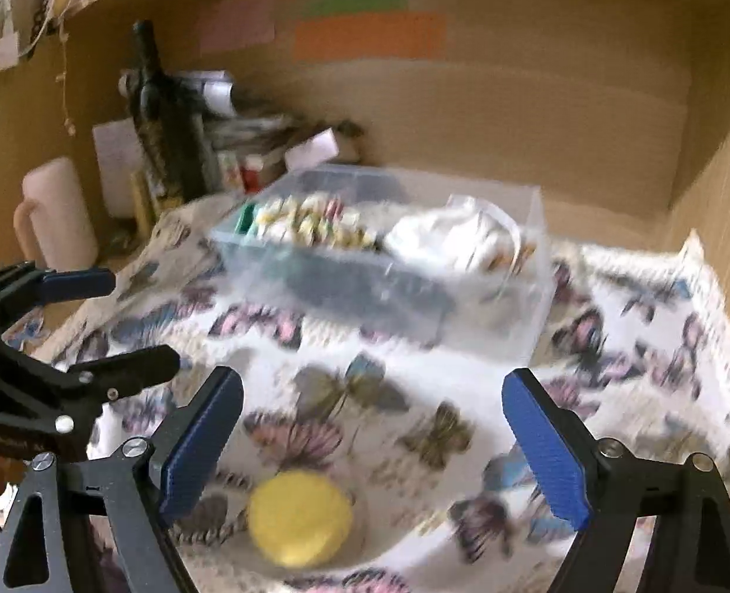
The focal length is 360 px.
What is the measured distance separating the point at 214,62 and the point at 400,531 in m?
0.621

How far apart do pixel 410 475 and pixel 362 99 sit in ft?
1.412

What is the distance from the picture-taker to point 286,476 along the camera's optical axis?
15.3 centimetres

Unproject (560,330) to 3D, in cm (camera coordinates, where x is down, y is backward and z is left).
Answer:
(3.0, -26.4, -15.8)

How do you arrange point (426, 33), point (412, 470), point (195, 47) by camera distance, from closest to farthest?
point (412, 470), point (426, 33), point (195, 47)

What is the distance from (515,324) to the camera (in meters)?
0.223

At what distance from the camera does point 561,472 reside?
70mm

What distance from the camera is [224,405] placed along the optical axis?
97 mm

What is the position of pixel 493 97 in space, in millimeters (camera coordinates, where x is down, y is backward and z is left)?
(-235, -367, -153)

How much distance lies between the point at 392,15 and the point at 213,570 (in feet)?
1.749

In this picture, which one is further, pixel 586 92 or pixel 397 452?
pixel 586 92

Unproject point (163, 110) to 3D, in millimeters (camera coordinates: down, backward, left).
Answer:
(-209, -330, 234)

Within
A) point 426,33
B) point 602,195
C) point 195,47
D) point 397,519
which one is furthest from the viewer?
point 195,47

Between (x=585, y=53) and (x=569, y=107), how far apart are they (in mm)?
74

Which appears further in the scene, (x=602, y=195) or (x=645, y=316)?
(x=602, y=195)

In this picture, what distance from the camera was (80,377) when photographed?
106 millimetres

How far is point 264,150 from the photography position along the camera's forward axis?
15.90 inches

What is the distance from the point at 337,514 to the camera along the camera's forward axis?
0.448 feet

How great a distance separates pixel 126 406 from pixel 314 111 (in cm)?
42.7

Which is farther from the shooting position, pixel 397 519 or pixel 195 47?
pixel 195 47

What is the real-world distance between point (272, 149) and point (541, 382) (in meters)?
0.386

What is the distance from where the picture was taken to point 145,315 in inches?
11.38

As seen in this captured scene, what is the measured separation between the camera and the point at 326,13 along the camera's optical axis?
1.192 feet
